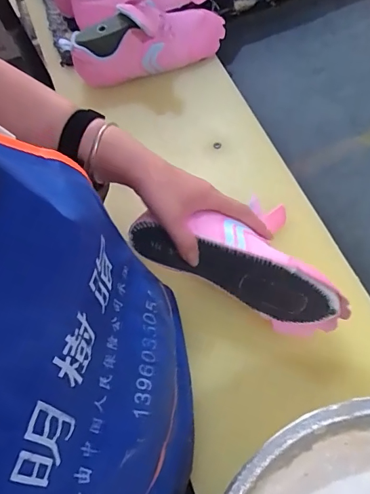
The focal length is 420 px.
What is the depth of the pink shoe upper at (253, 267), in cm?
47.6
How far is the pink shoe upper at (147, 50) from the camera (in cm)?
65.8
